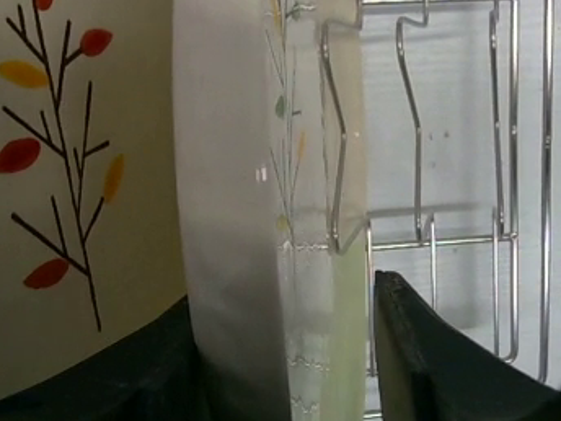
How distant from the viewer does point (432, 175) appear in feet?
1.00

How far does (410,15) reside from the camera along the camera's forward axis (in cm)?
29.0

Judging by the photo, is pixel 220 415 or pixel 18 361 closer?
pixel 220 415

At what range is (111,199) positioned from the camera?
0.16 meters

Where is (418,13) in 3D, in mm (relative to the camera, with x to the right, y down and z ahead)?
(64, -91, 290)

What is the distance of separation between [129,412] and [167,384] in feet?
0.04

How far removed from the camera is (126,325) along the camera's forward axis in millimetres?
164

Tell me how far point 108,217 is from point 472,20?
20.6cm

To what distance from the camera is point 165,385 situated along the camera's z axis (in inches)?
3.40

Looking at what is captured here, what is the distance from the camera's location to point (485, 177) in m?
0.31

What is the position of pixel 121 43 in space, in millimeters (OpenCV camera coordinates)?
(-38, -41, 158)

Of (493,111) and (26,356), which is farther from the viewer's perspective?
(493,111)

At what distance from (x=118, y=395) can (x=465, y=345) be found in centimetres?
5.1

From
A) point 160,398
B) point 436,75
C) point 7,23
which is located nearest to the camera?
point 160,398

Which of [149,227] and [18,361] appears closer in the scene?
[18,361]

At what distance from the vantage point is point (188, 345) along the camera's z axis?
0.10 metres

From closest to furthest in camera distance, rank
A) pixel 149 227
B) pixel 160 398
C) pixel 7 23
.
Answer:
pixel 160 398 → pixel 7 23 → pixel 149 227

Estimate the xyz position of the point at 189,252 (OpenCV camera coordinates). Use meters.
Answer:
(-0.013, 0.006, 0.097)

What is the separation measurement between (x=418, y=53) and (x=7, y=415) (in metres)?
0.26

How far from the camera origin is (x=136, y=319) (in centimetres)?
16.7

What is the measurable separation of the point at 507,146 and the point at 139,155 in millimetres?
200

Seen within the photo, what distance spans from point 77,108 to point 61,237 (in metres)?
0.03

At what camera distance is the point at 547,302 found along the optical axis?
31.4 cm
